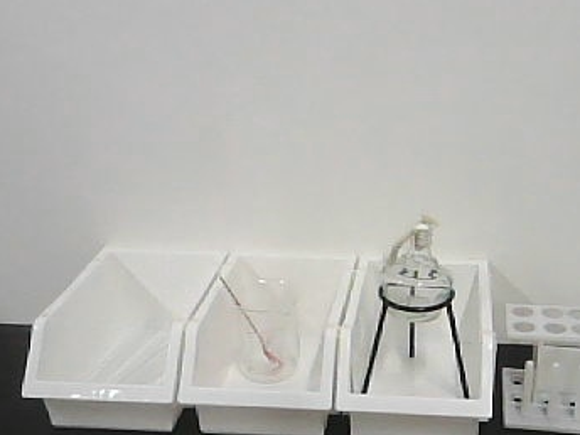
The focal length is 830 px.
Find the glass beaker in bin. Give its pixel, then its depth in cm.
(268, 309), 101.5 cm
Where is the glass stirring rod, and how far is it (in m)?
(270, 354), 0.966 m
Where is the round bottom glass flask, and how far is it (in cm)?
(417, 287), 90.4 cm
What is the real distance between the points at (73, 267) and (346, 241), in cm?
35.0
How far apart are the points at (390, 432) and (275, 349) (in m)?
0.20
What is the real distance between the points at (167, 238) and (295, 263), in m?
0.16
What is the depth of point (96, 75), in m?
0.94
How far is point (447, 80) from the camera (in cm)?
90.5
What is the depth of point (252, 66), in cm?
91.5
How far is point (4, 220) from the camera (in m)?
1.03
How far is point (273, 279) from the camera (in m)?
1.00
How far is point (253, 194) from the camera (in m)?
0.98
